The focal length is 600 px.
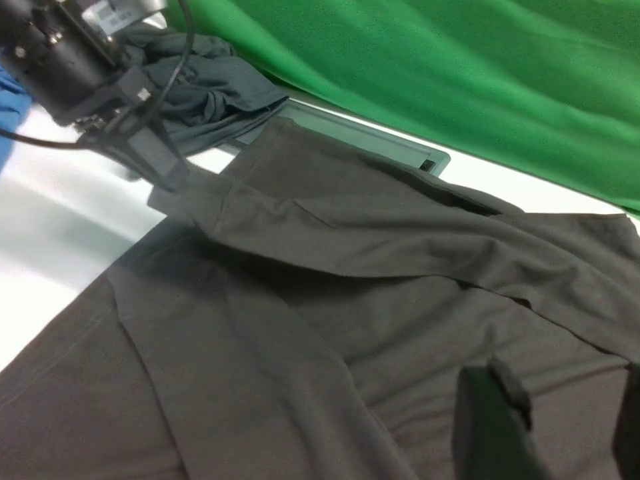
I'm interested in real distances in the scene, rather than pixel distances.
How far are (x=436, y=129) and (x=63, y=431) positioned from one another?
46.2cm

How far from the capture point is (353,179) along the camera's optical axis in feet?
1.941

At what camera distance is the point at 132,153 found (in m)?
0.413

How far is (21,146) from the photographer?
0.603 m

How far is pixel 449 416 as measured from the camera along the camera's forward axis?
418mm

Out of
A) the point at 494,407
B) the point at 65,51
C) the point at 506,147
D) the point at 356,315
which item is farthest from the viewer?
the point at 506,147

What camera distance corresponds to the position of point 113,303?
47.8 centimetres

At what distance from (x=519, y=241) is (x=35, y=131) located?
0.488 m

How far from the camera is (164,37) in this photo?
687 mm

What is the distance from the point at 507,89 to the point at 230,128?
28.6cm

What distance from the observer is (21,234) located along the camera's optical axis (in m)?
0.527

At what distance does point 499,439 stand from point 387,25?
57.6 cm

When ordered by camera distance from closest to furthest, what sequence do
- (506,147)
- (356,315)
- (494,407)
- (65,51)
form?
(494,407) → (65,51) → (356,315) → (506,147)

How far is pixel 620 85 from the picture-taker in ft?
1.789

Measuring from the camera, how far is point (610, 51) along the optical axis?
0.533 m

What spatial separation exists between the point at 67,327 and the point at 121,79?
197 mm

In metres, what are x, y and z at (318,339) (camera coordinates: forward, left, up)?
(0.454, 0.001, -0.075)

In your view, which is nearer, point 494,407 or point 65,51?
point 494,407

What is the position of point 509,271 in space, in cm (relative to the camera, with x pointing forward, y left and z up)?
(50.2, -15.8, -2.6)

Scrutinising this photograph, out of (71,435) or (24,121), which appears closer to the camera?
(71,435)

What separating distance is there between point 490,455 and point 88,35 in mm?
367

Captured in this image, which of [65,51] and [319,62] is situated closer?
[65,51]

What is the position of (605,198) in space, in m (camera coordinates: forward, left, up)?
(0.605, -0.285, 0.042)
